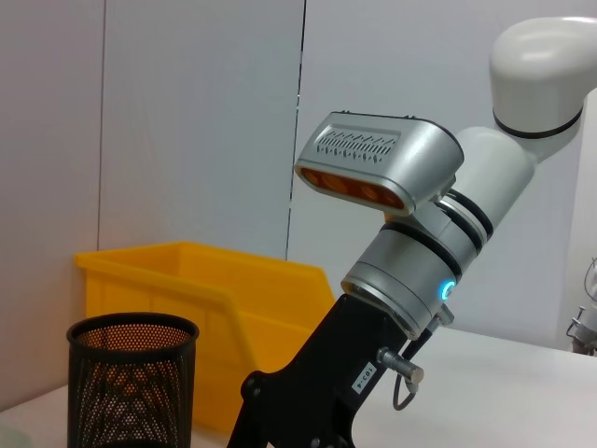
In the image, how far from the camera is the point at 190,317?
458mm

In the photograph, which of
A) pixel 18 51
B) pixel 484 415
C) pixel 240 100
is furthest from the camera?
pixel 240 100

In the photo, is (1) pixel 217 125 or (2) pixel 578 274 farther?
(2) pixel 578 274

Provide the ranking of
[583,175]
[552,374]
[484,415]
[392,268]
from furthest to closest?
[583,175] → [552,374] → [484,415] → [392,268]

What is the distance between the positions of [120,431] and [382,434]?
0.760 feet

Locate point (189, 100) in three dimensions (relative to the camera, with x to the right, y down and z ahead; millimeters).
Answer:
(-117, -144, 651)

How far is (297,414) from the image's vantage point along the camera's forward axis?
31.2 cm

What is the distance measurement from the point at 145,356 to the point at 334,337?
11.3 cm

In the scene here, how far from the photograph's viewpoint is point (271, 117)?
0.827 metres

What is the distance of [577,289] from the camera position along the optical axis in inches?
85.71

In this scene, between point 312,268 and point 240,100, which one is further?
point 240,100

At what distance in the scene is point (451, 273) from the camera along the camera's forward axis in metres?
0.337

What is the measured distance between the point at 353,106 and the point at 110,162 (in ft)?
1.391

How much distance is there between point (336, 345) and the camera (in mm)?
323

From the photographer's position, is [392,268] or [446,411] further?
[446,411]

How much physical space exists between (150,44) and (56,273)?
0.248 m

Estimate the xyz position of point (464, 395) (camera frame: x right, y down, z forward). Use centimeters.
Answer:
(17.4, 17.2, 58.1)

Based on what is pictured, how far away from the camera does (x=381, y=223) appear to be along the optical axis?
859mm

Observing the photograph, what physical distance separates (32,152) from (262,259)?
0.759 feet

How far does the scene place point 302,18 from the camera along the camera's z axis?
87.2 cm

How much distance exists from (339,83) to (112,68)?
1.338 feet

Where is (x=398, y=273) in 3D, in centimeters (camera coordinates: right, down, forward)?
(6.2, 2.8, 33.0)

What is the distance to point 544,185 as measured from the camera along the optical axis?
2.513 feet
